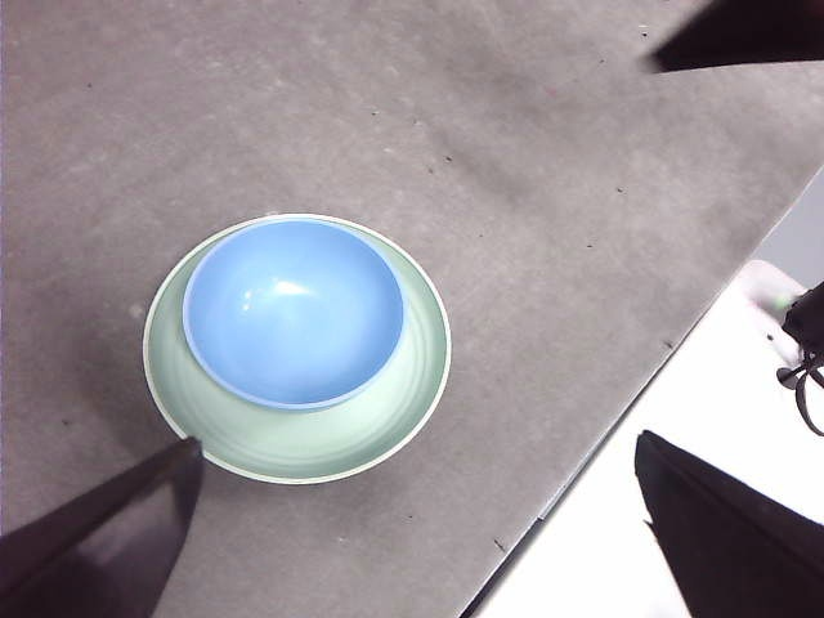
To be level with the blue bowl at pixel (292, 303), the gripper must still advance 28 cm.
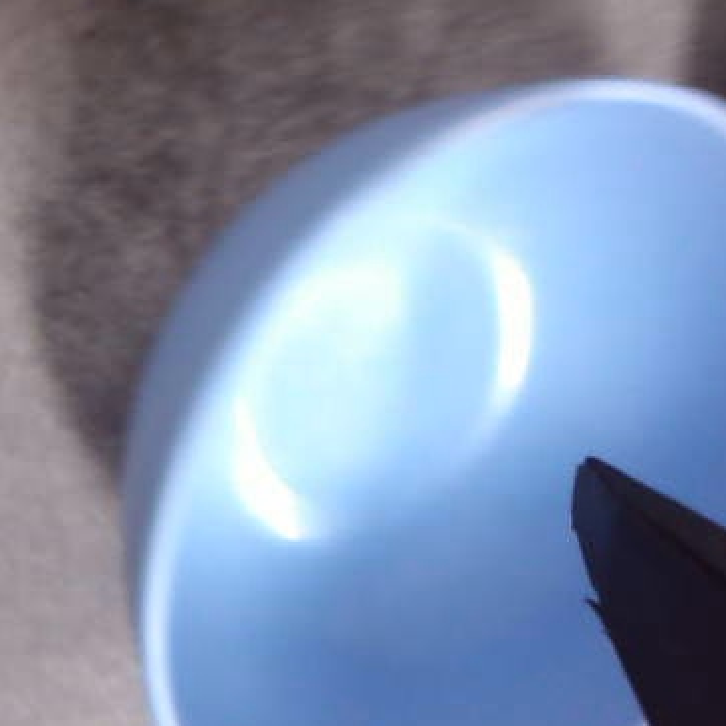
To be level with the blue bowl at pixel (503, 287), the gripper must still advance 7 cm.
